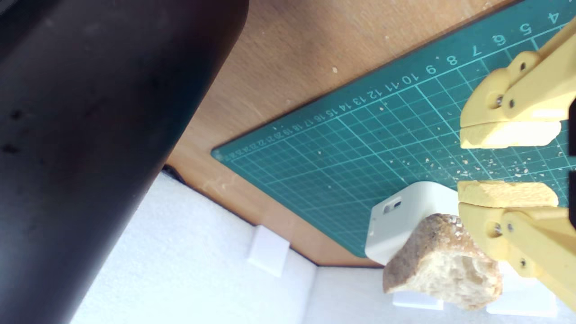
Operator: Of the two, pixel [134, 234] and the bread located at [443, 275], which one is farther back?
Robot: Between pixel [134, 234] and the bread located at [443, 275], the one lying at greater depth is pixel [134, 234].
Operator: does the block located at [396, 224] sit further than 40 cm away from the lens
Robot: No.
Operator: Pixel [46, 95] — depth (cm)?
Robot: Relative to the camera, pixel [46, 95] sits at a depth of 9.1 cm.
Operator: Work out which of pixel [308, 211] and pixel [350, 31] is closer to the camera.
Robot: In the comparison between pixel [308, 211] and pixel [350, 31], the closer to the camera is pixel [350, 31].
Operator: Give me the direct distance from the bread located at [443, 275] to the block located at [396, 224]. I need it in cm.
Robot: A straight line from the bread located at [443, 275] to the block located at [396, 224] would be 6.2 cm long.
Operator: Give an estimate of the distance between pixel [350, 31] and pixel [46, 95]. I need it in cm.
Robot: The direct distance between pixel [350, 31] and pixel [46, 95] works out to 19.2 cm.
